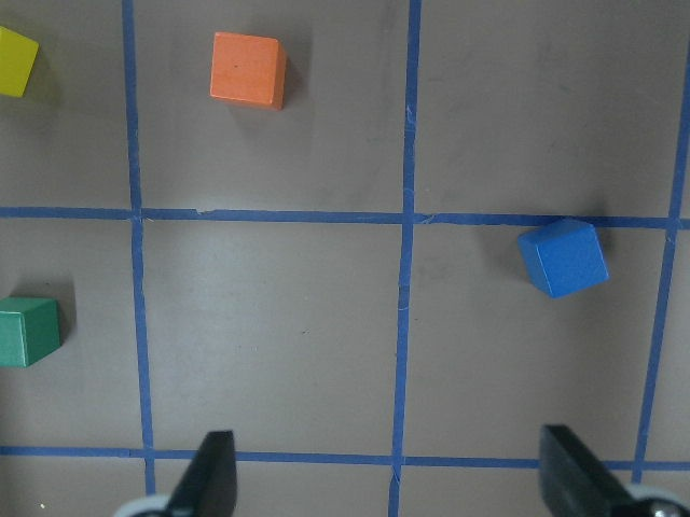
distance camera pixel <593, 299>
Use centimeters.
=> 45.9 centimeters
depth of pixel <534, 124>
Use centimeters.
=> 43.2 centimeters
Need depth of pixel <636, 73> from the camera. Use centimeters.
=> 42.3 centimeters
